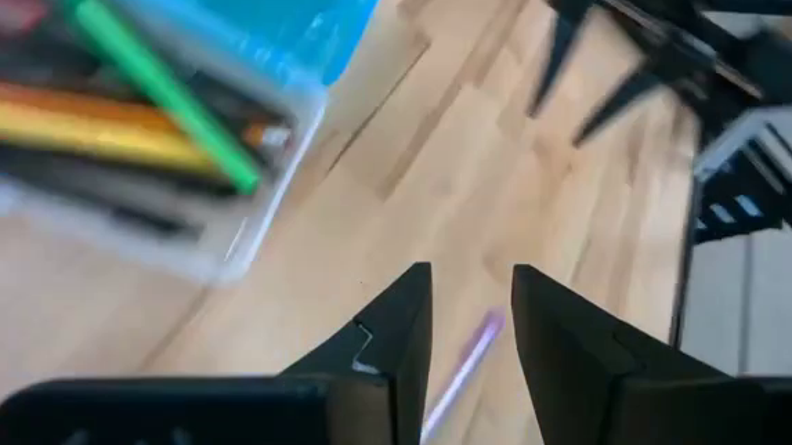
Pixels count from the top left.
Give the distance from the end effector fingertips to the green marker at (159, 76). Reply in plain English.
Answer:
From the fingertips, the distance to the green marker at (159, 76) comes to 0.225 meters.
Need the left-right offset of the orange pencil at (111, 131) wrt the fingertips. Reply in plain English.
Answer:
Centering the tool tip on the orange pencil at (111, 131) calls for a sideways translation of 0.178 meters to the left.
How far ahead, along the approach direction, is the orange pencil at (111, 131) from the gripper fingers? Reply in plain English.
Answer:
The forward distance from the fingertips along the approach axis to the orange pencil at (111, 131) is 0.133 meters.
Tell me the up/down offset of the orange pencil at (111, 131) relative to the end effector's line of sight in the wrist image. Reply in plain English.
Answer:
In end-effector coordinates, the vertical delta from the gripper's pointing axis to the orange pencil at (111, 131) is 0.013 meters up.
